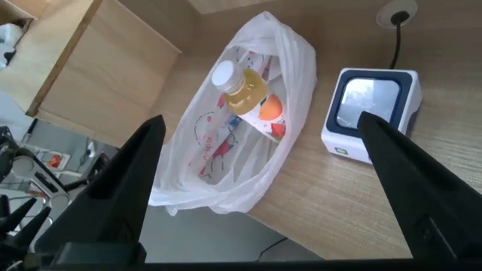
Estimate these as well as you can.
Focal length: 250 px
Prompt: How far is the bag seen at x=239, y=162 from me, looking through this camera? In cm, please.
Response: Approximately 42.6 cm.

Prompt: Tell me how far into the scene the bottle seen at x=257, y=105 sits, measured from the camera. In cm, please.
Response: Maybe 33.7 cm.

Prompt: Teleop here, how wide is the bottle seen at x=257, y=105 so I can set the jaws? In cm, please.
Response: 5.8 cm wide.

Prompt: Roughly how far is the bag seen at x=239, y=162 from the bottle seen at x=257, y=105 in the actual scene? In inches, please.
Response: approx 5.0 in

